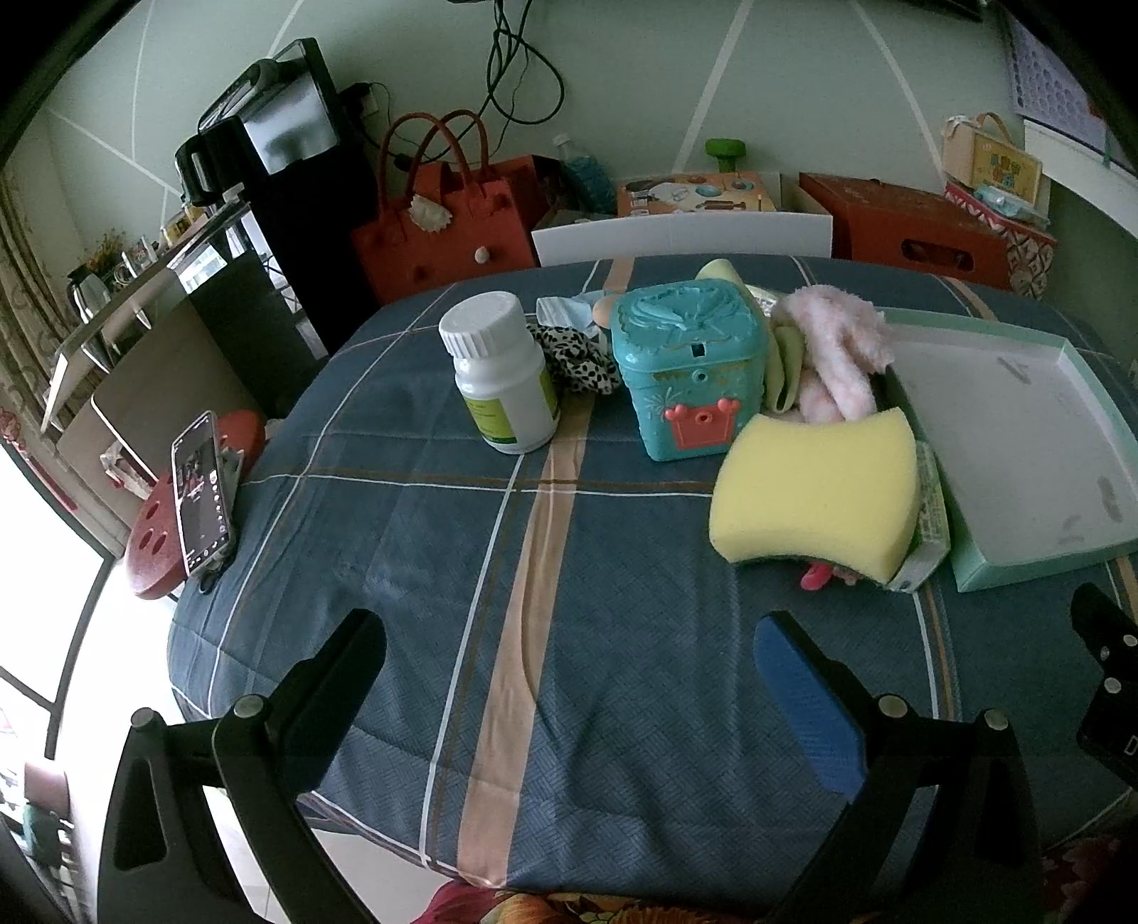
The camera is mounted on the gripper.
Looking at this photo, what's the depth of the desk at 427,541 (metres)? 0.26 m
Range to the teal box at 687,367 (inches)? 8 in
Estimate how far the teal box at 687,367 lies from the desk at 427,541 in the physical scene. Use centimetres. 18 cm
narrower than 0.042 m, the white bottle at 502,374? no
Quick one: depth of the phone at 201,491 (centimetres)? 31 cm
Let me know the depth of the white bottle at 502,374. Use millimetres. 246 mm
